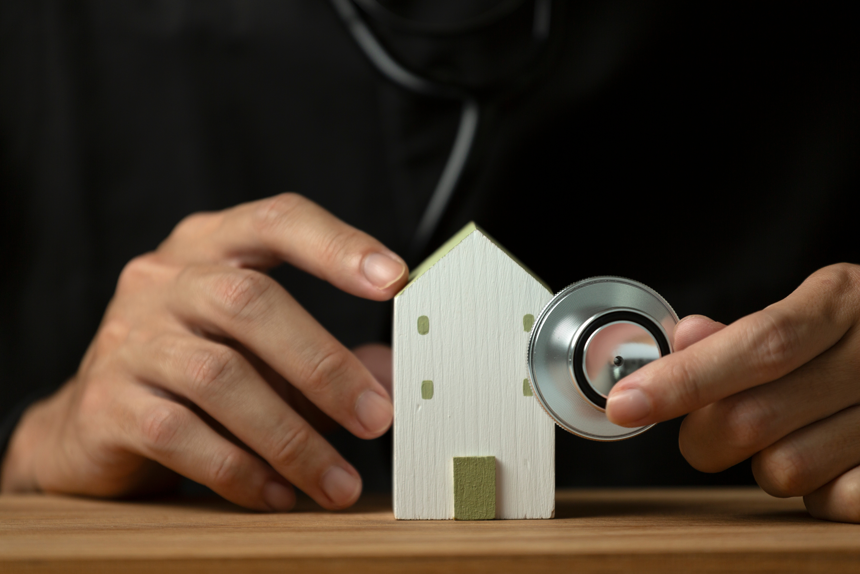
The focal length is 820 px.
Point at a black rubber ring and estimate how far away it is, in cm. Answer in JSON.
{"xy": [594, 328], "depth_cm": 22.6}
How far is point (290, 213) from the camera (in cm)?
30.0
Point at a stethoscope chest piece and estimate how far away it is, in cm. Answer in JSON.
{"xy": [596, 349], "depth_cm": 22.8}
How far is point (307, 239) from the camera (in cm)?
29.1
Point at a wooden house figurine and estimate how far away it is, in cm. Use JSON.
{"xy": [470, 388], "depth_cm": 25.0}
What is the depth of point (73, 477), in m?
0.33
